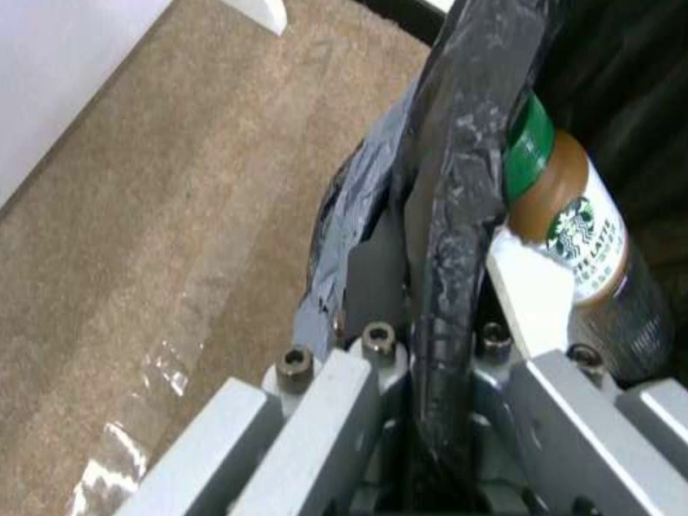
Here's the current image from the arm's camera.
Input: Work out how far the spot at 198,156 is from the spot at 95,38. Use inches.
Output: I get 5.6 inches.
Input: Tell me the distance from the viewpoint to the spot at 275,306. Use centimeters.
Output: 48.3 centimeters, roughly.
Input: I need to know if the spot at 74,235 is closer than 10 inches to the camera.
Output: No.
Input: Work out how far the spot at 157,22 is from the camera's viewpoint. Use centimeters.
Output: The spot at 157,22 sits about 56.8 centimeters away.
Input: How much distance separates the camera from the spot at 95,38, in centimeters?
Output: Somewhere near 48.1 centimeters.
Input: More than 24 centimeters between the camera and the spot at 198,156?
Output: Yes.
